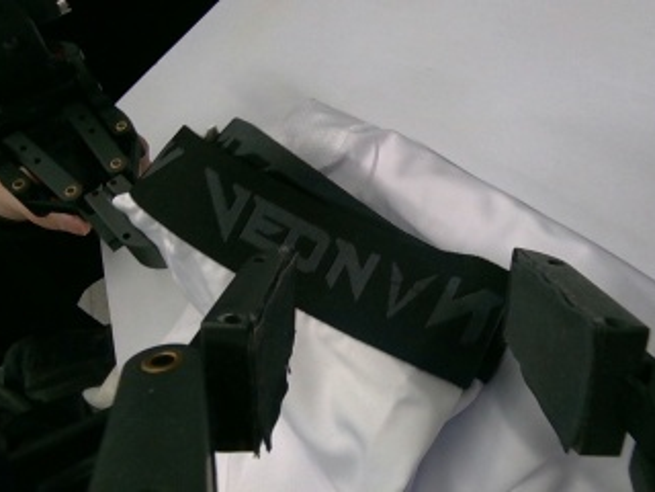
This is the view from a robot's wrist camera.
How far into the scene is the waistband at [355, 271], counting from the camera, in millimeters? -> 157 millimeters
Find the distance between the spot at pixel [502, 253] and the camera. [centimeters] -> 16.1 centimeters
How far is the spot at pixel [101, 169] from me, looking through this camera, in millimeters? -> 213 millimeters
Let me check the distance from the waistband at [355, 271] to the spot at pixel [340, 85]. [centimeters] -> 17.1 centimeters
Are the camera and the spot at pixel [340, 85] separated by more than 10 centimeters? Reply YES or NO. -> YES
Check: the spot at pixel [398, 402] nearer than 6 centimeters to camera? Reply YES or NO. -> NO
